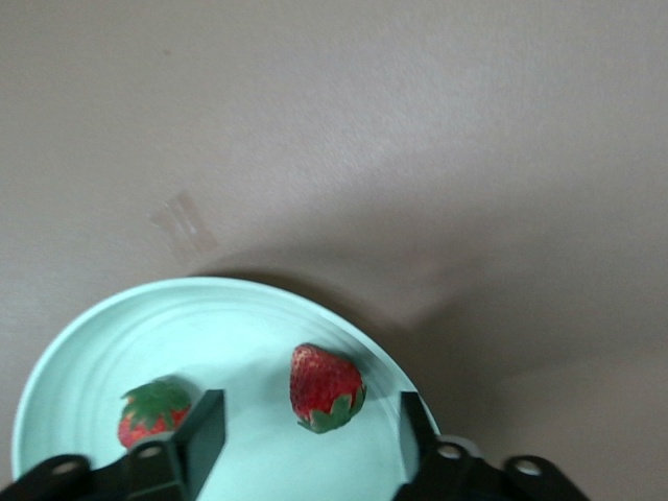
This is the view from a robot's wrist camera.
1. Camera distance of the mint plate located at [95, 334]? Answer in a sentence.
That's 180 mm.
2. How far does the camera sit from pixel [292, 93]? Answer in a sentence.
Its depth is about 171 mm.
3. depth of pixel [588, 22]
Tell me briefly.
Somewhere near 153 mm.
